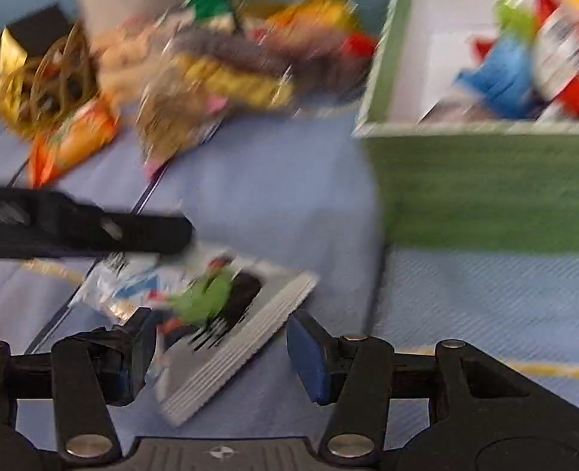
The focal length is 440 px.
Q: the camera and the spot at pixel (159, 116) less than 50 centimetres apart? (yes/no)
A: Yes.
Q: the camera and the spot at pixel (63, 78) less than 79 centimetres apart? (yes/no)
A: Yes.
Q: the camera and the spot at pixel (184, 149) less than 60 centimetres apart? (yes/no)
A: Yes.
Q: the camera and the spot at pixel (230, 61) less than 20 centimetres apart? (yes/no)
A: No.
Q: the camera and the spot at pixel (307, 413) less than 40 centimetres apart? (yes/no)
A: Yes.
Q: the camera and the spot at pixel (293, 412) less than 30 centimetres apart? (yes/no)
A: Yes.
